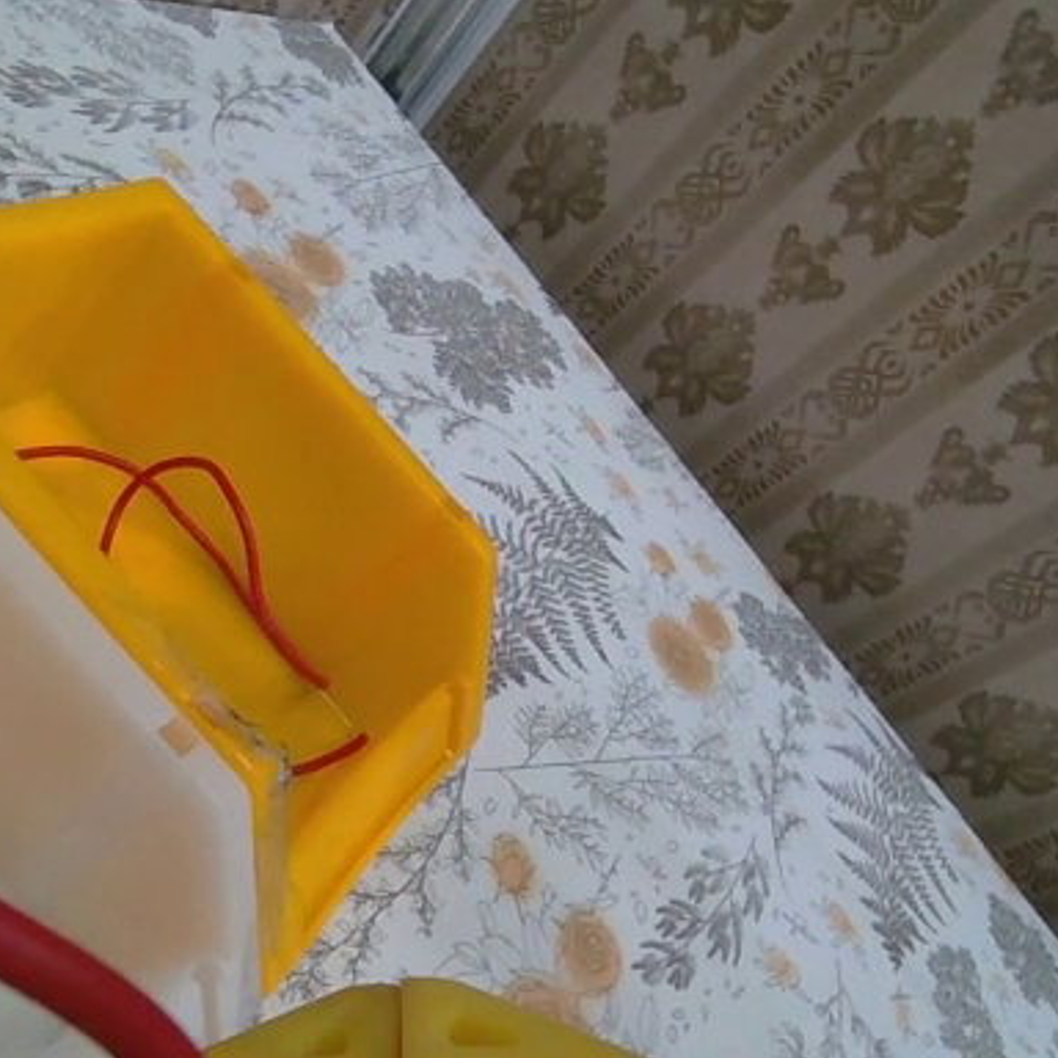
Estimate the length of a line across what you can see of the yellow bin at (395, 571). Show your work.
Real size: about 18.0 cm
Edges: (10, 207), (409, 811)
Size in the image = sqrt((409 - 10)^2 + (811 - 207)^2) = 724 px
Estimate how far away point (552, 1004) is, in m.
0.331
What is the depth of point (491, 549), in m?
0.296
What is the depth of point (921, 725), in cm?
62.3
